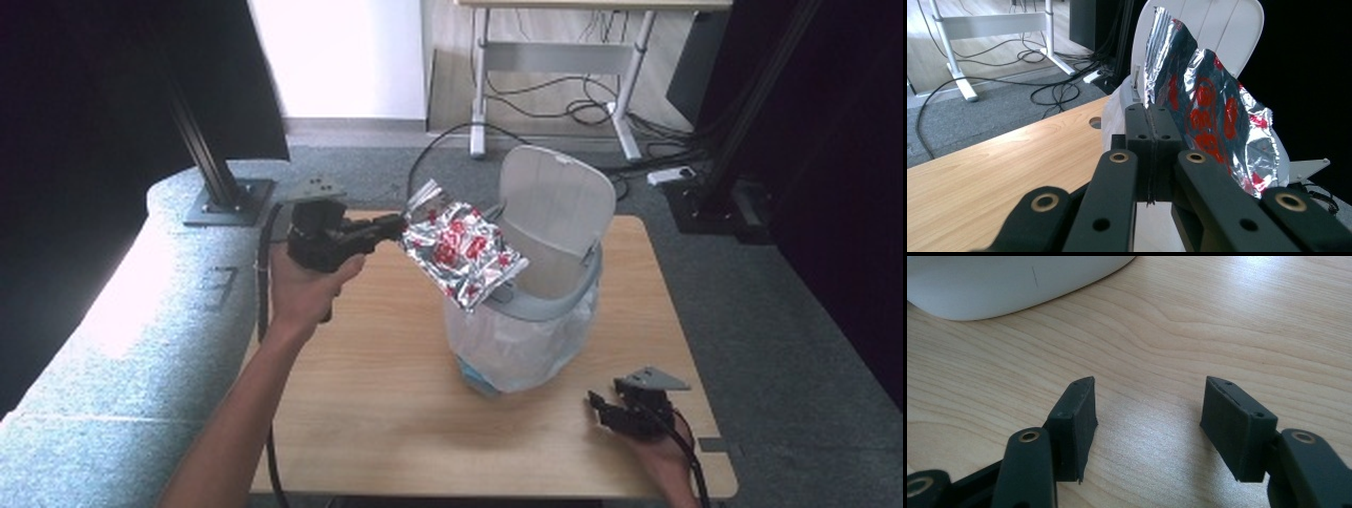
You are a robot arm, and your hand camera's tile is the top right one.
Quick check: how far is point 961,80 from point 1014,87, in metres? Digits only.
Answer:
0.3
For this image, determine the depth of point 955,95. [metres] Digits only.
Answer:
1.5
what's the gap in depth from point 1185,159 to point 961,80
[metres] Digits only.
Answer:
1.5
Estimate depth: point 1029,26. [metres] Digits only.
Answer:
1.8
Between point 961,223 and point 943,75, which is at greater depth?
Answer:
point 943,75
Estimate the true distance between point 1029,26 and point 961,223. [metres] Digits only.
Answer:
1.8
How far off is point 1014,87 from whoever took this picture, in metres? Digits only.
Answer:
1.7
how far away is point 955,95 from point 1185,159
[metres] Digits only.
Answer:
1.8
